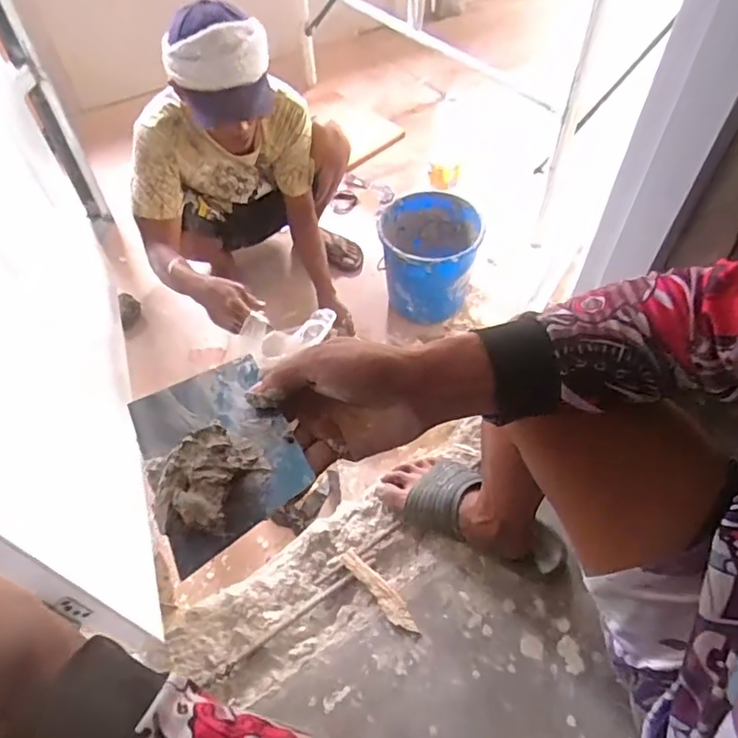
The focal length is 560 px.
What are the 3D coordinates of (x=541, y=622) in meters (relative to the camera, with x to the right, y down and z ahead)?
(0.243, 0.358, 0.796)

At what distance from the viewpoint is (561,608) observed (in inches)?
32.27

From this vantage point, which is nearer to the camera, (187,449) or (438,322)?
(187,449)

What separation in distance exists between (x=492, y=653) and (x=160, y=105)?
114.4 cm

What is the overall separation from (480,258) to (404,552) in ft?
3.321

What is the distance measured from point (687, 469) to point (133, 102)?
6.766ft

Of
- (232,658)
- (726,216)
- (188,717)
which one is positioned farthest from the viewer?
(232,658)

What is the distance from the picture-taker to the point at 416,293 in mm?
1397

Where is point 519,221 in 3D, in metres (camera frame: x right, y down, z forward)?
(0.432, -0.427, 1.631)

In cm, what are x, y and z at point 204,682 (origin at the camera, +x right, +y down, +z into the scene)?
(-22.1, 42.2, 74.8)

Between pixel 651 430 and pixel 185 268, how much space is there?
879 millimetres

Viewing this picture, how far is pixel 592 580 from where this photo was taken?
51.5 cm

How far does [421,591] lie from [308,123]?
1.023 m

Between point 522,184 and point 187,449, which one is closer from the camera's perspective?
point 187,449

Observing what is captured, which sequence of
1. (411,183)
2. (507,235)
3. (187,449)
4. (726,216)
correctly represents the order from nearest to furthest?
(187,449)
(726,216)
(507,235)
(411,183)

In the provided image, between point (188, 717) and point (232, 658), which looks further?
point (232, 658)

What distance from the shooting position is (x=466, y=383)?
0.387 metres

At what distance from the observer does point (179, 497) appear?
33.1cm

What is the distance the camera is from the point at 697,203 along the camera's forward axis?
0.673m

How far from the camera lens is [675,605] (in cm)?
46.2

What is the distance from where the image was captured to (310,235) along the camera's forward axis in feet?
4.660

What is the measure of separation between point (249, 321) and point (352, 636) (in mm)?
547

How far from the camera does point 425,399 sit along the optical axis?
0.380 metres
